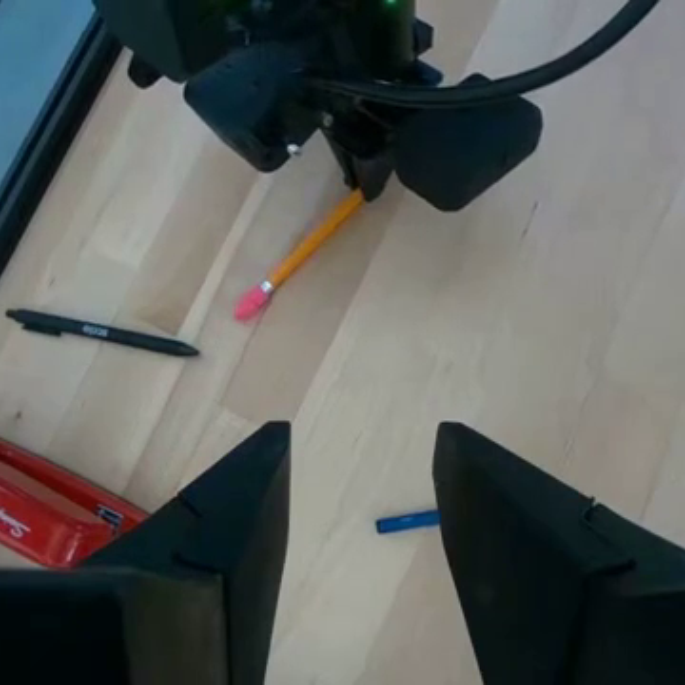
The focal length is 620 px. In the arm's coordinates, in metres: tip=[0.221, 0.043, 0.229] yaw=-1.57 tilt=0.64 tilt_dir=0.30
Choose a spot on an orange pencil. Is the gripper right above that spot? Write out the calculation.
Orange pencil: at (309, 242)
Going straight down, the gripper lands at: (423, 492)
Error right in the image ≈ -0.063 m
Error up in the image ≈ 0.151 m
Image right, in the arm's axes = (cos(yaw), sin(yaw)) = (cos(-1.57), sin(-1.57)) = (0.001, -1.000)
Image up, in the arm's axes = (-sin(yaw), cos(yaw)) = (1.000, 0.001)
Move = error right × image right + error up × image up = -0.063 × (0.001, -1.000) + 0.151 × (1.000, 0.001) = (0.151, 0.063) m
Target = tip + move = (0.221, 0.043) + (0.151, 0.063) = (0.372, 0.106) m
Length of the move = √(0.151² + 0.063²) = 0.164 m
Lined up (within 0.02 m)? 0.164 ≥ 0.02, so no
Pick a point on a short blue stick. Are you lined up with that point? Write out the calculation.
Short blue stick: at (410, 522)
Going straight down, the gripper lands at: (423, 492)
Error right in the image ≈ -0.008 m
Error up in the image ≈ -0.016 m
Image right, in the arm's axes = (cos(yaw), sin(yaw)) = (cos(-1.57), sin(-1.57)) = (0.001, -1.000)
Image up, in the arm's axes = (-sin(yaw), cos(yaw)) = (1.000, 0.001)
Move = error right × image right + error up × image up = -0.008 × (0.001, -1.000) + (-0.016) × (1.000, 0.001) = (-0.016, 0.008) m
Target = tip + move = (0.221, 0.043) + (-0.016, 0.008) = (0.205, 0.051) m
Length of the move = √((-0.016)² + 0.008²) = 0.018 m
Lined up (within 0.02 m)? 0.018 < 0.02, so yes
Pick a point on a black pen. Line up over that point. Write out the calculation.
Black pen: at (101, 333)
Going straight down, the gripper lands at: (423, 492)
Error right in the image ≈ -0.202 m
Error up in the image ≈ 0.101 m
Image right, in the arm's axes = (cos(yaw), sin(yaw)) = (cos(-1.57), sin(-1.57)) = (0.001, -1.000)
Image up, in the arm's axes = (-sin(yaw), cos(yaw)) = (1.000, 0.001)
Move = error right × image right + error up × image up = -0.202 × (0.001, -1.000) + 0.101 × (1.000, 0.001) = (0.101, 0.202) m
Target = tip + move = (0.221, 0.043) + (0.101, 0.202) = (0.322, 0.245) m
Length of the move = √(0.101² + 0.202²) = 0.226 m
Lined up before moving (within 0.02 m)? 0.226 ≥ 0.02, so no
